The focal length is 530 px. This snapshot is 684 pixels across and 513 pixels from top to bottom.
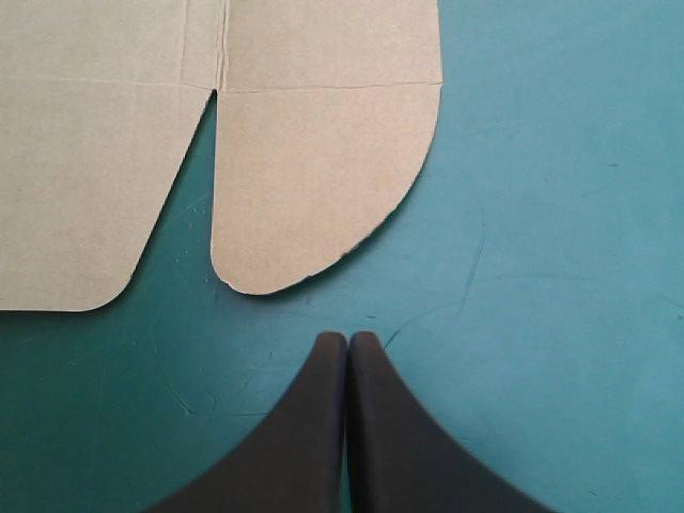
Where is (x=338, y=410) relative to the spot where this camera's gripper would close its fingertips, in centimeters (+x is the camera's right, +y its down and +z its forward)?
(-0.2, -0.3, -3.5)

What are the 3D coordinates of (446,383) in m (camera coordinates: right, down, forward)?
(0.038, 0.055, 0.194)

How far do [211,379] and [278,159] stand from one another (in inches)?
3.58

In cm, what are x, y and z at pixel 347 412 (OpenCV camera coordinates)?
(0.1, 3.5, 10.3)

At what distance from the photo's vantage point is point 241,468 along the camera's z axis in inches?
2.68

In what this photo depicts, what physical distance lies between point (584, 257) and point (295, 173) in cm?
11.8

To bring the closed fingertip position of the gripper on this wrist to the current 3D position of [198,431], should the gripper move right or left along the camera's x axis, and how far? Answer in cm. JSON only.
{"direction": "left", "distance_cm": 5.3}

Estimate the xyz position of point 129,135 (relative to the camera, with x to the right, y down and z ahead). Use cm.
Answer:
(-9.0, -4.1, 22.6)

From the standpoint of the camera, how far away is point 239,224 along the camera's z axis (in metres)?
0.21

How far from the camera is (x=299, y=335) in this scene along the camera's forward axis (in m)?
0.20

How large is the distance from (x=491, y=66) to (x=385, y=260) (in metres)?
0.10

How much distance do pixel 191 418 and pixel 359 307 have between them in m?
0.07

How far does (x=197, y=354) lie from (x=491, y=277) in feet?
0.38

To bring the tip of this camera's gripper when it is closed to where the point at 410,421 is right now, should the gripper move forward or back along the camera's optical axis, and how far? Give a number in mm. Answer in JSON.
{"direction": "back", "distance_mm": 40}

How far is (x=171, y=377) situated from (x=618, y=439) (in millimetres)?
162

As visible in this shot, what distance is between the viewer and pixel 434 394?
0.19 metres

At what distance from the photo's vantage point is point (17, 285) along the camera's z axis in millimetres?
209

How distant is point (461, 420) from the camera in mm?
190

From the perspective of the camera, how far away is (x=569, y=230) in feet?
0.69

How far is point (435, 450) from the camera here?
7.4 centimetres

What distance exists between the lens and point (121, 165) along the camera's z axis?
222mm

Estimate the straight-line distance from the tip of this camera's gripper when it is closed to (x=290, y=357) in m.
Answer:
0.08
